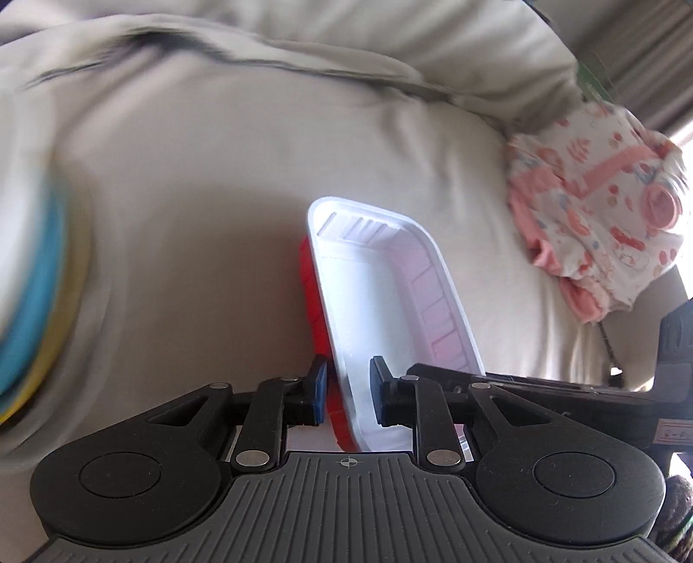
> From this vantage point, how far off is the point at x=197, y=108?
241 millimeters
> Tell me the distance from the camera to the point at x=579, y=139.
436 millimeters
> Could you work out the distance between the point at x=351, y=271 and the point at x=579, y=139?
542 millimeters
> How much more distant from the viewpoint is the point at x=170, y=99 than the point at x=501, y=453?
173 millimeters
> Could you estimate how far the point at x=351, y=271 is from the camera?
219 millimeters
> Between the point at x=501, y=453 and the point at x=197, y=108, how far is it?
320 millimeters
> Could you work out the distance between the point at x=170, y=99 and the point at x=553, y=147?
597 millimeters
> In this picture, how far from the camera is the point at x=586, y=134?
428 millimeters
